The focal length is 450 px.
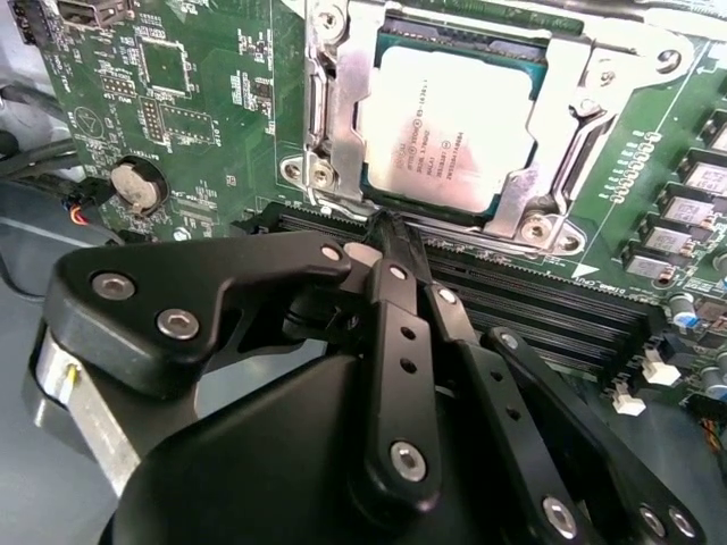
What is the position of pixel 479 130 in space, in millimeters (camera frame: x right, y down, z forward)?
(32, -38, 122)

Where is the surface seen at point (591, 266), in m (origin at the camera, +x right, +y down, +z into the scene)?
(0.076, -0.001, 0.148)

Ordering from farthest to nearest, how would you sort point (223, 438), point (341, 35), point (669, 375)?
1. point (669, 375)
2. point (341, 35)
3. point (223, 438)

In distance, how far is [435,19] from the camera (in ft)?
0.361

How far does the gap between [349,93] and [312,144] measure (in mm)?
22

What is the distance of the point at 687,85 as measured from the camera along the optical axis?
4.22 inches

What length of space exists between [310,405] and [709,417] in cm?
16.9

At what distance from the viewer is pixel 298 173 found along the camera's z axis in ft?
0.525

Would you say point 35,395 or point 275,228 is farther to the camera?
point 275,228

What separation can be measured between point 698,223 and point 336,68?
10.7 centimetres

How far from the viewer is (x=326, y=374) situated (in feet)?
0.279

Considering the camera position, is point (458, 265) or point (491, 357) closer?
point (491, 357)

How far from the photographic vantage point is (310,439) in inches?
2.75

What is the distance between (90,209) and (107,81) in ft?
0.178

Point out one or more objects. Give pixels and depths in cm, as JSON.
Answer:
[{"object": "shiny steel bracket", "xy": [329, 103], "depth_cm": 13.1}, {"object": "round silver coin battery", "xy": [139, 182], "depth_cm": 17.6}, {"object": "cpu", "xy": [449, 125], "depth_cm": 12.3}, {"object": "green circuit board", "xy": [194, 125], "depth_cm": 15.8}]

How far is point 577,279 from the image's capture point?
0.501ft

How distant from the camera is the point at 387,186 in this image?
0.463ft

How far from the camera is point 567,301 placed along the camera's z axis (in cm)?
15.6
